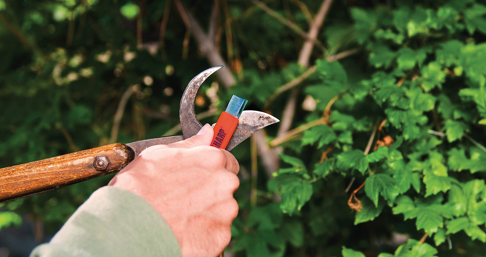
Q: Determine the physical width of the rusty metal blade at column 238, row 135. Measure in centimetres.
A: 3 centimeters
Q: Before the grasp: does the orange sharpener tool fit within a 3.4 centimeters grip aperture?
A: yes
